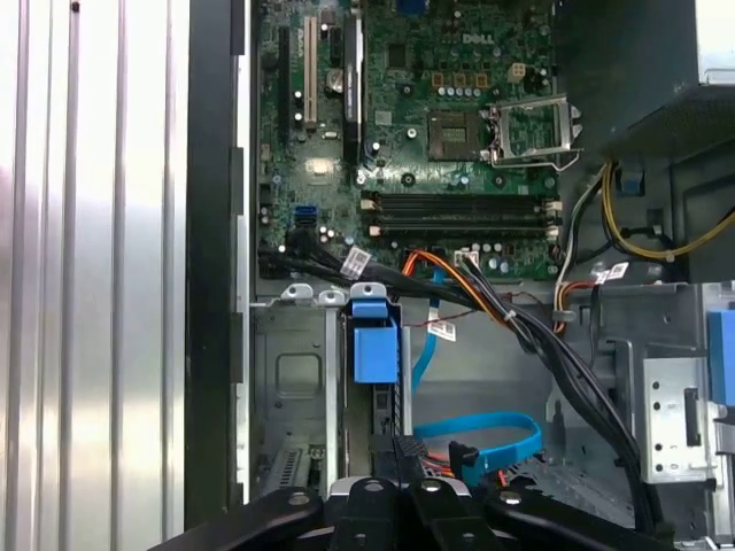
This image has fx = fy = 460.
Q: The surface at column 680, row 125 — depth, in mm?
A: It's 290 mm away.
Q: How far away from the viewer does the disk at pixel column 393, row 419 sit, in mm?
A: The disk at pixel column 393, row 419 sits about 225 mm away.
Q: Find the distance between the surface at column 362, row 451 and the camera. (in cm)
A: It's about 22 cm away.
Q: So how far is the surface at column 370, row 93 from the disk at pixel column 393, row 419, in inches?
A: Somewhere around 10 in.
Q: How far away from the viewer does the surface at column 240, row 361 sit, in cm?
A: Its depth is about 20 cm.
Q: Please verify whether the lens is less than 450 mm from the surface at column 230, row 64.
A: yes
